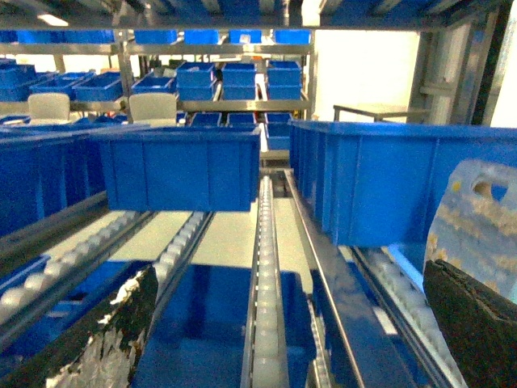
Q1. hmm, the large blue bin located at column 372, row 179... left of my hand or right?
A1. It's right for the large blue bin located at column 372, row 179.

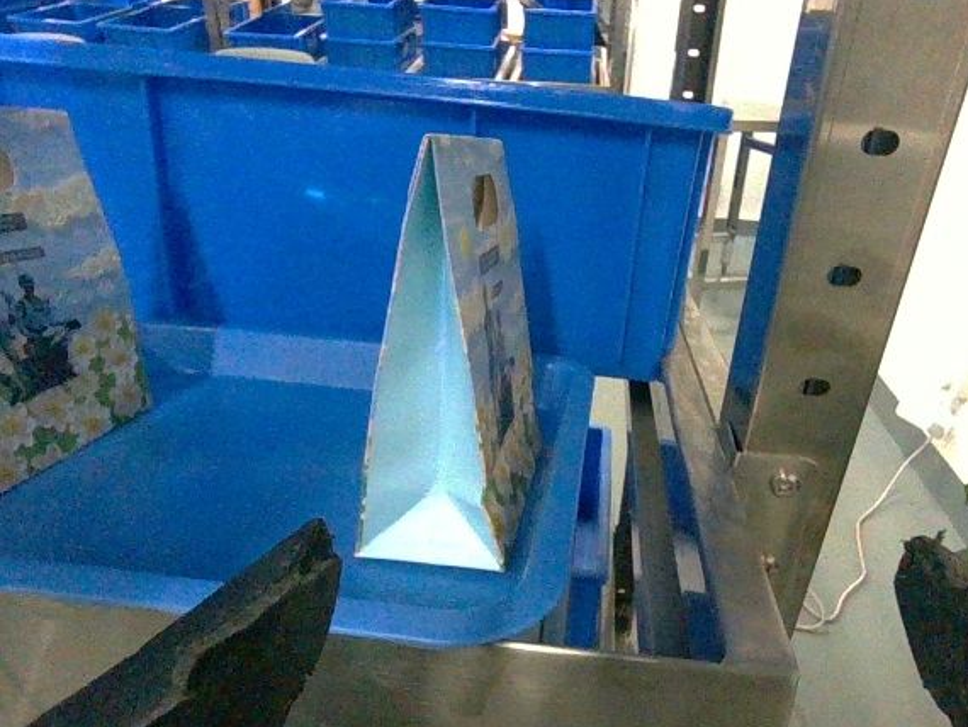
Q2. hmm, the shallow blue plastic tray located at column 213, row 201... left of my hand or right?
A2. It's left for the shallow blue plastic tray located at column 213, row 201.

